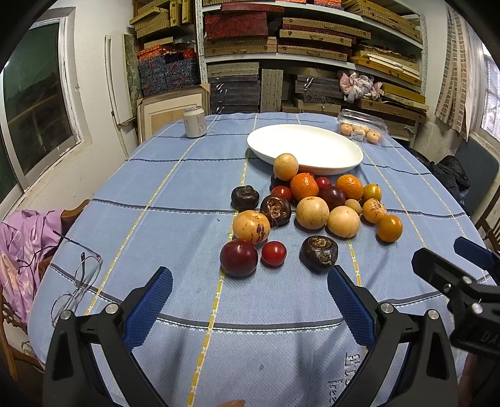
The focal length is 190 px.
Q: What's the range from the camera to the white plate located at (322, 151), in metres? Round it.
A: About 0.42 metres from the camera.
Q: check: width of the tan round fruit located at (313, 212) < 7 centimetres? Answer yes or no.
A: yes
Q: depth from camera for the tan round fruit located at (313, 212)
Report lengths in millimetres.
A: Roughly 233 millimetres from the viewpoint.
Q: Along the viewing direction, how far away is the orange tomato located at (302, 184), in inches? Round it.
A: It's about 10 inches away.
